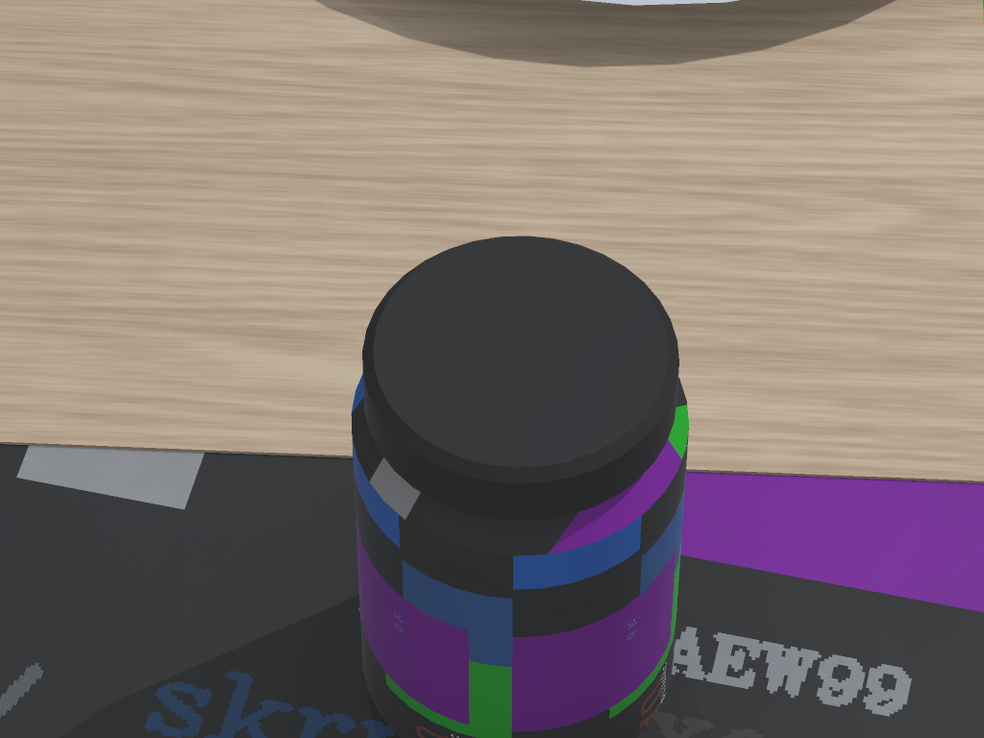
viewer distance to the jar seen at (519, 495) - 67cm
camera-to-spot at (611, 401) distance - 67cm
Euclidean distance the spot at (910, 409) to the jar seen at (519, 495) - 16cm
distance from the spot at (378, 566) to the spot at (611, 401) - 6cm
